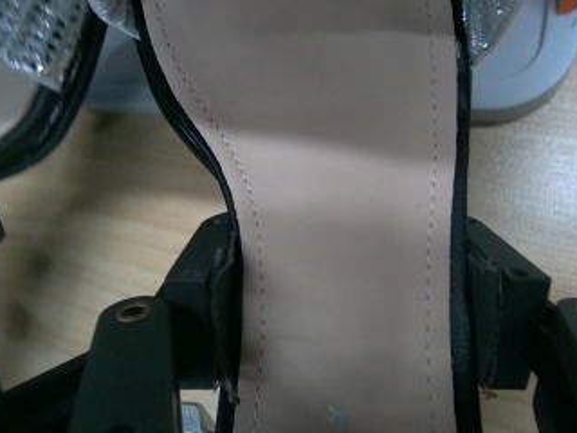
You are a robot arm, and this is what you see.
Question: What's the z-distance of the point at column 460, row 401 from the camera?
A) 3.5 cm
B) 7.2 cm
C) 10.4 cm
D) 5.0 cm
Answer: B

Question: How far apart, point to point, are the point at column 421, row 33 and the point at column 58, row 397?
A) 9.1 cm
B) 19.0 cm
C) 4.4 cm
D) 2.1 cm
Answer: A

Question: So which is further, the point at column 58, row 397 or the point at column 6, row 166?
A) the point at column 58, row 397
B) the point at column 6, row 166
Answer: B

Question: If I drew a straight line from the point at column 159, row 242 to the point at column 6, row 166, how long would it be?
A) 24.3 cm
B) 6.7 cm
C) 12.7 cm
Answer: B

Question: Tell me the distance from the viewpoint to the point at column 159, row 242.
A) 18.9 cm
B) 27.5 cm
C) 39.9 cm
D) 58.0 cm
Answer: A

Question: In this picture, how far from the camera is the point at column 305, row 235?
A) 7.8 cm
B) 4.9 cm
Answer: A

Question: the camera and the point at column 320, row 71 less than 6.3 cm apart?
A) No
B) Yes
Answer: A

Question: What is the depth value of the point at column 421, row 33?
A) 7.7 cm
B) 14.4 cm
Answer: A

